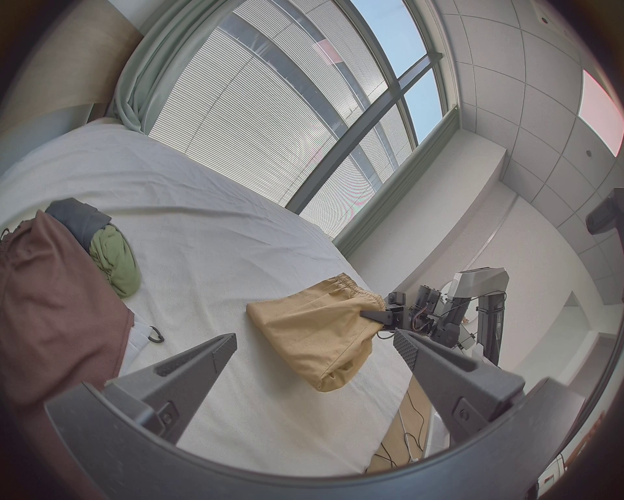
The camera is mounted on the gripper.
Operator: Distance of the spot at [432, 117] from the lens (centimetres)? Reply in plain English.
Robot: From the viewpoint of this photo, the spot at [432, 117] is 160.5 cm away.
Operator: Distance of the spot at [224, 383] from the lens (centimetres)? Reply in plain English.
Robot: From the viewpoint of this photo, the spot at [224, 383] is 20.8 cm away.
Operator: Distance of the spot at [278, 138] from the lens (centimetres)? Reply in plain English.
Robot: From the viewpoint of this photo, the spot at [278, 138] is 112.8 cm away.
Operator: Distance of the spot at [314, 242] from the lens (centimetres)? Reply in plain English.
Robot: From the viewpoint of this photo, the spot at [314, 242] is 122.2 cm away.
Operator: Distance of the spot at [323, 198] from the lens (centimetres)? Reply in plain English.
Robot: From the viewpoint of this photo, the spot at [323, 198] is 167.8 cm away.
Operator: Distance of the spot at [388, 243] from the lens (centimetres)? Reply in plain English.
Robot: From the viewpoint of this photo, the spot at [388, 243] is 208.6 cm away.
